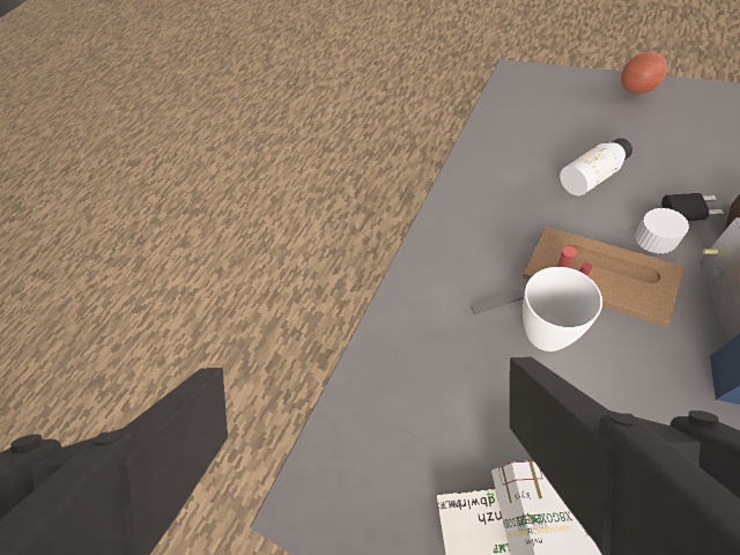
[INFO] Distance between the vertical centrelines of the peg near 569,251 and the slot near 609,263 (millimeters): 52
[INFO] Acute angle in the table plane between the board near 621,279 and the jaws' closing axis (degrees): 32
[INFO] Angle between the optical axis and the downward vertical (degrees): 35
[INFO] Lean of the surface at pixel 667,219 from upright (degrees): 90
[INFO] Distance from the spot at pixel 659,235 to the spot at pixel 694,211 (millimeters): 69
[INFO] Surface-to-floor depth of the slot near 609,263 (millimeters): 4
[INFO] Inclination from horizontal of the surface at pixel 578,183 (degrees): 90
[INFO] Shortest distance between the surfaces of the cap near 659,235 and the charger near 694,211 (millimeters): 6
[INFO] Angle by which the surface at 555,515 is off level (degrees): 21
